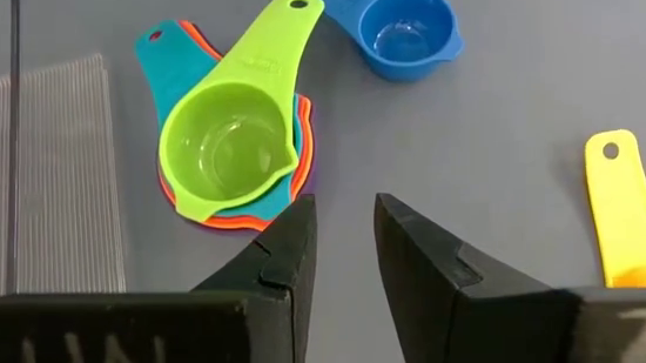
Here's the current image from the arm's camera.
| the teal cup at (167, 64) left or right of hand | left |
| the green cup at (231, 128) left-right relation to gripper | left |
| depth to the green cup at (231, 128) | 0.203 m |
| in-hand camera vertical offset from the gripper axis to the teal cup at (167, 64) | up 0.026 m |
